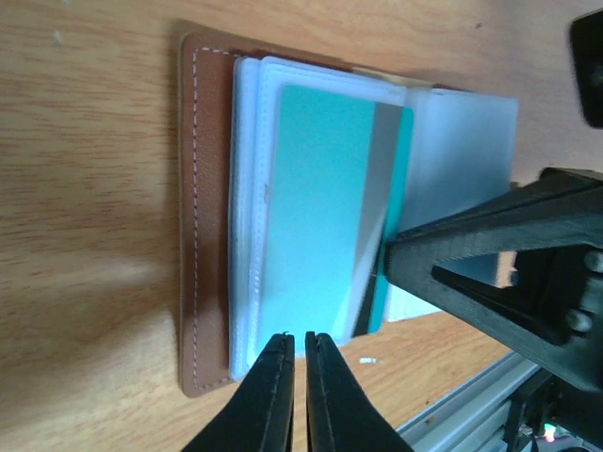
Need to know if pixel 170,252 is further from the camera than pixel 389,223. True or false?
Answer:
false
Pixel 94,338 is how far from the camera? Roughly is fine. Tell me briefly.
Answer:
Along the camera's viewing axis, pixel 94,338 is 0.09 metres out.
Between pixel 214,266 and pixel 48,239, which is further from where the shot was taken? Use a full sentence.
Answer:
In this photo, of pixel 48,239 and pixel 214,266, the more distant one is pixel 214,266.
How far away from the viewer does pixel 470,271 sit? Roughly is fine. Tell me briefly.
Answer:
The scene depth at pixel 470,271 is 0.15 metres.
What is the depth value of pixel 394,22? Roughly is fine. Tell me briefly.
Answer:
The distance from the camera to pixel 394,22 is 0.13 metres.
